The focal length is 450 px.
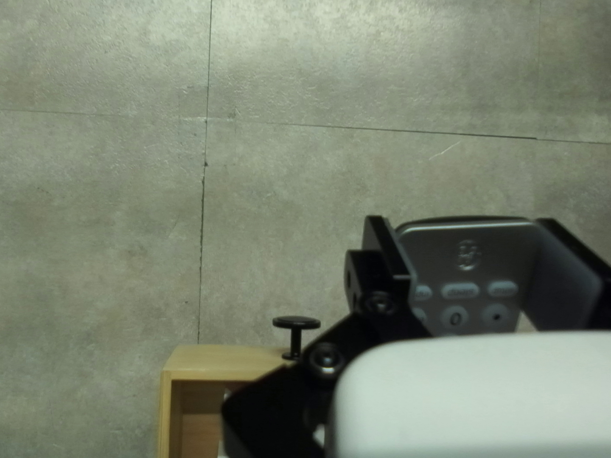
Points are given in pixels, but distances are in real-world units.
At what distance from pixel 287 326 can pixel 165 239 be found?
172 millimetres

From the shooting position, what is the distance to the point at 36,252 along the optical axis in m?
0.38

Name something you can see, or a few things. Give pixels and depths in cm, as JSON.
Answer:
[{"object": "open drawer", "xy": [203, 367], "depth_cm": 25.6}]

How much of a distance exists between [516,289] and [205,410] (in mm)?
227

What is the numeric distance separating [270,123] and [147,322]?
0.689ft

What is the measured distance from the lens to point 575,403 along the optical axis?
0.07 metres

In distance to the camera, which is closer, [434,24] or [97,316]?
[97,316]

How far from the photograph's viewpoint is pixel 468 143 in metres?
0.44

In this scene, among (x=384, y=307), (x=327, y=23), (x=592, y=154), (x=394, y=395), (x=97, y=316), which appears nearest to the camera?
(x=394, y=395)

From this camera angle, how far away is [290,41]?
1.363 feet

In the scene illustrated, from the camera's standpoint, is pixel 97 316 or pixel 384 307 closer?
pixel 384 307

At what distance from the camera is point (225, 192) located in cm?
40.5

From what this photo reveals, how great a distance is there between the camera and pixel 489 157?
442mm

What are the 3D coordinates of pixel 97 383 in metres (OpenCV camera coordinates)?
(-0.183, 0.136, 0.386)

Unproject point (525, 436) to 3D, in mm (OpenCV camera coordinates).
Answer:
(31, 29, 67)

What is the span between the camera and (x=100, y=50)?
391 mm

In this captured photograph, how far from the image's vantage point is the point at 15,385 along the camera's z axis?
37.6 centimetres

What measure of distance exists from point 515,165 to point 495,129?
0.126 ft
